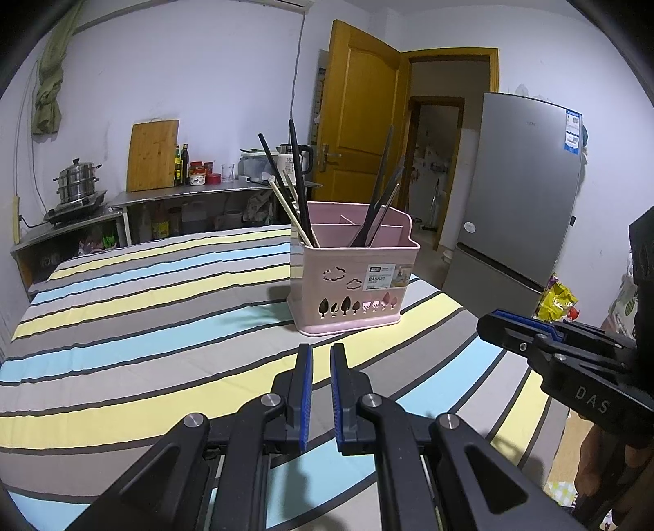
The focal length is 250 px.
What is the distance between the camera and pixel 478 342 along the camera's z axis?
304mm

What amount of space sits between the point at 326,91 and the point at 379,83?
499 mm

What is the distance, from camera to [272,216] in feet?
5.531

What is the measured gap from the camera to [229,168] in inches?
54.13

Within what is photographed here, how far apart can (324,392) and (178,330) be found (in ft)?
0.630

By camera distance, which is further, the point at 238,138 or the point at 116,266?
the point at 238,138

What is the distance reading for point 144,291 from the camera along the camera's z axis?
32.8 cm

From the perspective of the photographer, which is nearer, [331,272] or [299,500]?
[299,500]

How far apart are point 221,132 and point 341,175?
86.9 cm

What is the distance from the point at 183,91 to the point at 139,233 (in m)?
0.941

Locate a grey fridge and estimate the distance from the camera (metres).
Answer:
(523, 184), 0.715 metres

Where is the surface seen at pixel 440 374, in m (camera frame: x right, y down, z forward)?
(0.133, 0.101, 0.252)

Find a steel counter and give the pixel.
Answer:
(212, 192)

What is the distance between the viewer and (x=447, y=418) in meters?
0.065

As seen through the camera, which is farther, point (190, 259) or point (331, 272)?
point (190, 259)

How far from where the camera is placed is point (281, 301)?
35.4 cm

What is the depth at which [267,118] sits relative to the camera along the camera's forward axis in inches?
56.74

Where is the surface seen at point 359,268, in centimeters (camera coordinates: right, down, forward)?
(4.0, -1.9, 27.4)

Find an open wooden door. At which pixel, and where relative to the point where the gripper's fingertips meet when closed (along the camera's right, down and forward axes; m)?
(360, 122), offset (0.255, -1.166, 1.339)

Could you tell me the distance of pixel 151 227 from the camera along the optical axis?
121.5 cm
